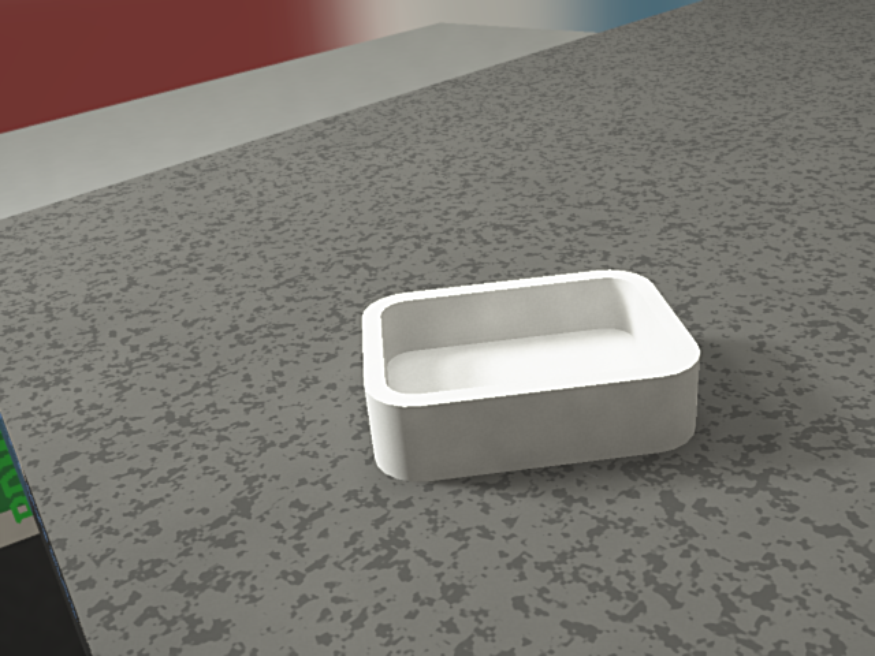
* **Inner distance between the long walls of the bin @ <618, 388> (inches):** 2.3 inches
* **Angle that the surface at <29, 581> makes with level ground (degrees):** 90 degrees
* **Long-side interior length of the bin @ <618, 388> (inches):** 3.2 inches
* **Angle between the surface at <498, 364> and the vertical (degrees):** 90 degrees
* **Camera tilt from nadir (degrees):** 62 degrees
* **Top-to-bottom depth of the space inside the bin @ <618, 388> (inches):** 0.7 inches
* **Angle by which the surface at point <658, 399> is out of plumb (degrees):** 0 degrees
